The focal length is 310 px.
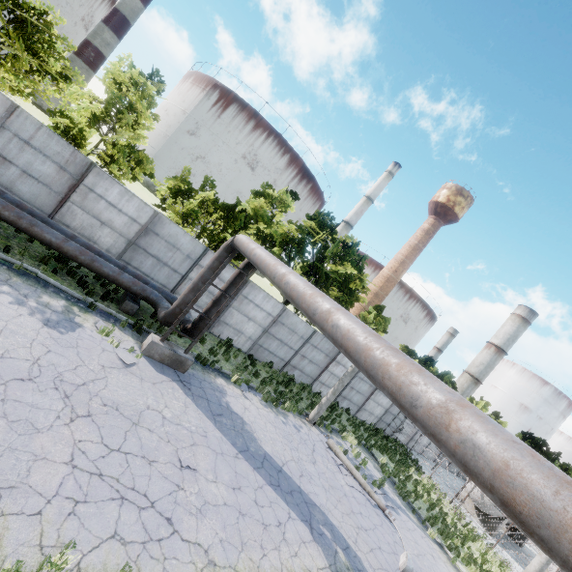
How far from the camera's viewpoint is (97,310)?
435 inches

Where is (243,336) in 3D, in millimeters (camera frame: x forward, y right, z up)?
(18307, -2516, -2966)

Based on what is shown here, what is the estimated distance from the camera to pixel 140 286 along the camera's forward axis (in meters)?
12.3

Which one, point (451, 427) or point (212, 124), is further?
point (212, 124)

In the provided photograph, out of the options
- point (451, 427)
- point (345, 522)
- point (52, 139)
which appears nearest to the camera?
point (451, 427)

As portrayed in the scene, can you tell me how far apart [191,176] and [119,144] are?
61912 mm

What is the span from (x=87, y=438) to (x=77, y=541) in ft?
6.62

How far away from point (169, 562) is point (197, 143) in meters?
79.8

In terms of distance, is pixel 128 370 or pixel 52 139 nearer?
pixel 128 370

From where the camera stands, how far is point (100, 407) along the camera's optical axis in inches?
294

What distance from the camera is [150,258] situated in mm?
14892

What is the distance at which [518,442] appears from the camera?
107 inches

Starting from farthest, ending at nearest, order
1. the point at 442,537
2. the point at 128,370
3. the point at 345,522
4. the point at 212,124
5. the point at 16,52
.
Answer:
the point at 212,124
the point at 442,537
the point at 16,52
the point at 345,522
the point at 128,370

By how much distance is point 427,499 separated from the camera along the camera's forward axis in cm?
1855

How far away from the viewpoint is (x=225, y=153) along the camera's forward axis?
73.0 meters

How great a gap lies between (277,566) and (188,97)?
89803mm

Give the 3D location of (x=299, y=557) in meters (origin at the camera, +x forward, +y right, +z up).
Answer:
(7.79, 0.33, -6.74)

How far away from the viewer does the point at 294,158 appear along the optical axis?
255 feet

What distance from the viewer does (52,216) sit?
1288 cm

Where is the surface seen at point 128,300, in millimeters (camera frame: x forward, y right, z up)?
(12261, -6138, -572)

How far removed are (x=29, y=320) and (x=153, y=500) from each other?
18.5 feet

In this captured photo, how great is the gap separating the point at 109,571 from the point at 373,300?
209 ft

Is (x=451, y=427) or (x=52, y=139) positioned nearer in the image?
(x=451, y=427)
